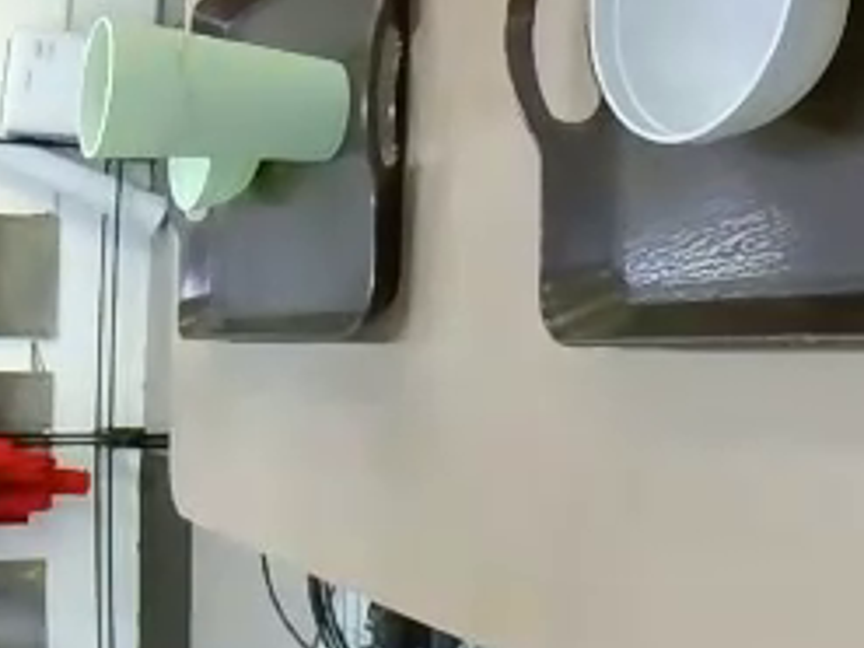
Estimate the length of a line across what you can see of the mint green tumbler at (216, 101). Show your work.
Actual span ≈ 7.4 cm
Opposite edges: (215, 158), (218, 39)
Span in the image = √((218 − 215)² + (158 − 39)²) = 119 px
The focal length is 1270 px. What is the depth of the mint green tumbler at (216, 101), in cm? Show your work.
Distance = focal length × actual span ÷ span in the image = 1270 × 7.4 ÷ 119 = 79.0 cm
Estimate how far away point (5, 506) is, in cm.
394.9
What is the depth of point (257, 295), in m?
0.94
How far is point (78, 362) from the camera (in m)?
4.11
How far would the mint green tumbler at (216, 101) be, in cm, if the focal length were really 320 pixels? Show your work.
Distance = focal length × actual span ÷ span in the image = 320 × 7.4 ÷ 119 = 19.9 cm
